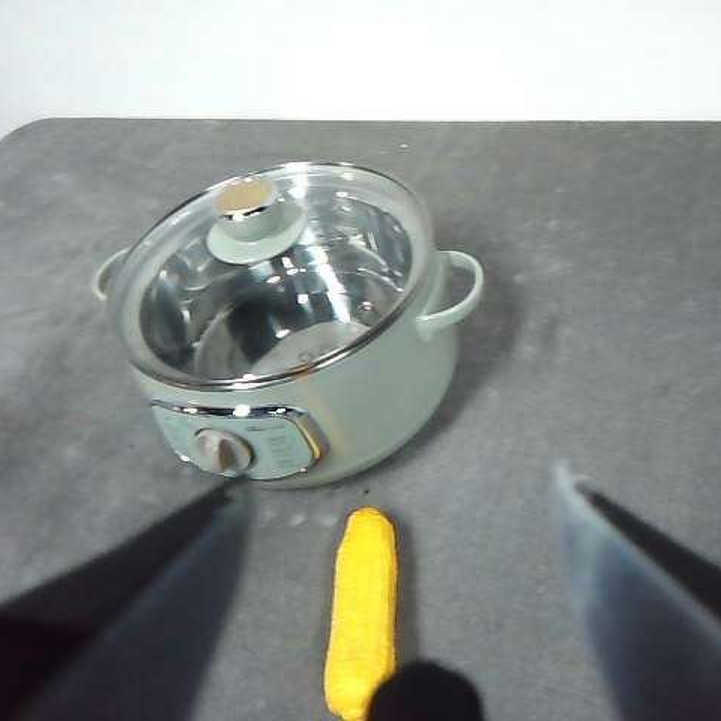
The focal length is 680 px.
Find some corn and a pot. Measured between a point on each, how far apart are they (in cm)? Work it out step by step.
Corn: pixel (361, 609), depth ≈ 40.9 cm
Pot: pixel (361, 398), depth ≈ 44.1 cm
Difference in the image plane ≈ 12.5 cm
Depth difference = 44.1 - 40.9 = 3.2 cm
Total distance = sqrt(difference in the image plane^2 + depth difference^2) = sqrt(12.5^2 + 3.2^2) = 12.9 cm
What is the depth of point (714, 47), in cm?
68.7
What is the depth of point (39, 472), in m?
0.57
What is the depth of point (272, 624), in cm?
45.1
